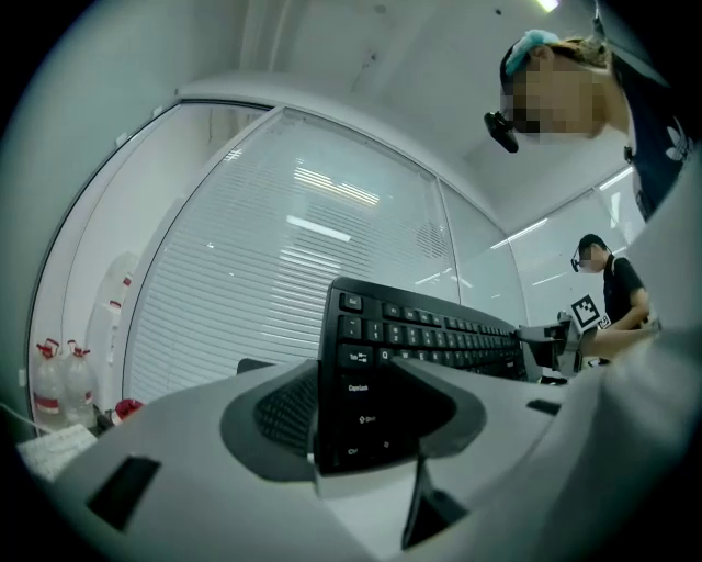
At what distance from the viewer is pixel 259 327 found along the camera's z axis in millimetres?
398

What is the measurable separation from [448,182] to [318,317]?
1.45 metres

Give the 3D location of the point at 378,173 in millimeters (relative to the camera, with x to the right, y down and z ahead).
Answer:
(158, -612, 843)

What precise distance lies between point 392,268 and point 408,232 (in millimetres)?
249

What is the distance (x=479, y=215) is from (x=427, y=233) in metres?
0.96

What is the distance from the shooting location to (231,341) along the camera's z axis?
0.36 m

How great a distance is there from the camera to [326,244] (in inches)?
22.04

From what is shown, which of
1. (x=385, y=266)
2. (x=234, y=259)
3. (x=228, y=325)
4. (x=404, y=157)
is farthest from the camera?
(x=404, y=157)

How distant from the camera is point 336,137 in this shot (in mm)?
831

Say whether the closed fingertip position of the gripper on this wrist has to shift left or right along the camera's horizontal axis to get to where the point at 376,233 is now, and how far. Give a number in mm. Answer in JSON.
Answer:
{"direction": "right", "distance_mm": 98}

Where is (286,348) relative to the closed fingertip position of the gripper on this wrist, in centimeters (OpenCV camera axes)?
(-18.0, 12.8, 29.9)

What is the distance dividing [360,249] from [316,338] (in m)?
0.35

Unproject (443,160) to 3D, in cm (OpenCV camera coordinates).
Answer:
(93.1, -121.4, 132.7)

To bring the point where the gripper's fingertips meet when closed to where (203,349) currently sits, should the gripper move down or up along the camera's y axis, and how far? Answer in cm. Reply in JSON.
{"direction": "down", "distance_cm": 12.2}

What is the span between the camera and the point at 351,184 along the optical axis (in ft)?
2.35

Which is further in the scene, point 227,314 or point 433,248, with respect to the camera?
point 433,248

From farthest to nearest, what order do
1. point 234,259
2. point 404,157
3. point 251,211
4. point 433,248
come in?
point 404,157
point 433,248
point 251,211
point 234,259

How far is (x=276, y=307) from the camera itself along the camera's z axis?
43.3 cm

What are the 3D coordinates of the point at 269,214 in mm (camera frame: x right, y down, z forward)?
(-279, -226, 509)

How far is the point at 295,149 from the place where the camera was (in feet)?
2.17

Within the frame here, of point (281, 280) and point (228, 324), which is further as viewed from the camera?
point (281, 280)

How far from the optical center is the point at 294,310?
45.0 centimetres

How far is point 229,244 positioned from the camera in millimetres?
429

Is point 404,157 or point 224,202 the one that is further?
point 404,157

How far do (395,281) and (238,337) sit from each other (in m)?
0.55

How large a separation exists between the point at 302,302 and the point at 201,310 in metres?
0.28

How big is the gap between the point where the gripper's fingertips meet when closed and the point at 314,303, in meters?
0.39
